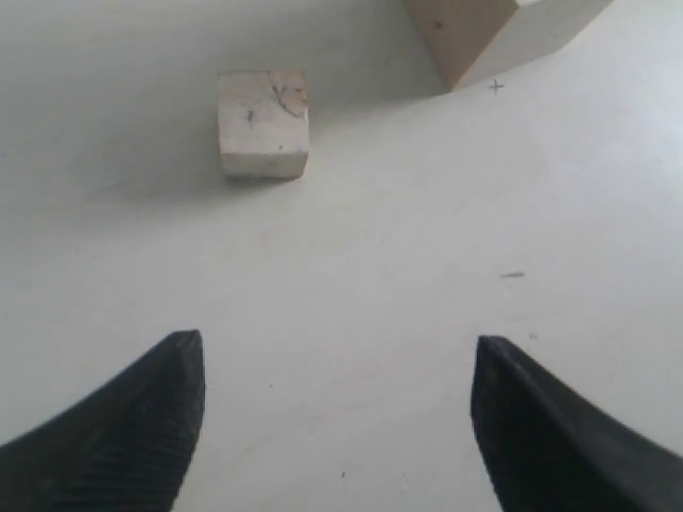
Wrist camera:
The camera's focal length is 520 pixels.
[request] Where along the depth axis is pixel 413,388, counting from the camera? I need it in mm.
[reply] 262 mm.
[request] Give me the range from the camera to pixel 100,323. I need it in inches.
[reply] 9.7 in.
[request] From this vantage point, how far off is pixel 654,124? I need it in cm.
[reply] 31.5 cm.
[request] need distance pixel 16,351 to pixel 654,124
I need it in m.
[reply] 0.360 m.
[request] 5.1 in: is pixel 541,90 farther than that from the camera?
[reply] Yes.
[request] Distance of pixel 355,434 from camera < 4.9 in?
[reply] No.
